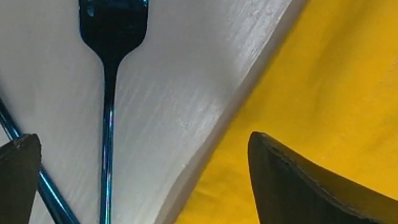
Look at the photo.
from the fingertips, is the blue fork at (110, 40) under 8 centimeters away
yes

